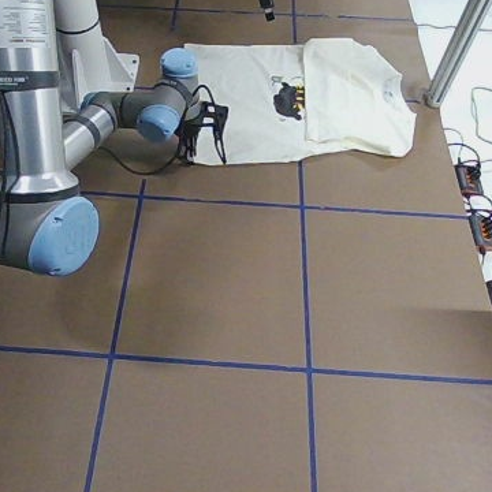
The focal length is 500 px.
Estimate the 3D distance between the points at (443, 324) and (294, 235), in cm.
36.6
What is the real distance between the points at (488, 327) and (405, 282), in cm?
18.4
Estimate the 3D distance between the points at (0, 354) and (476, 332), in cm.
98.0
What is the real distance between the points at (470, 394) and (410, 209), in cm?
44.0
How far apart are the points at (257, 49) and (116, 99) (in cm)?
70.9
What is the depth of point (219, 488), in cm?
88.4
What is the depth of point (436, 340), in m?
1.04
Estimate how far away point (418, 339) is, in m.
1.04
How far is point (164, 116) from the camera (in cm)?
97.7
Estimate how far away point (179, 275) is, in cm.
112.7
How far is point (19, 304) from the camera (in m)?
1.09
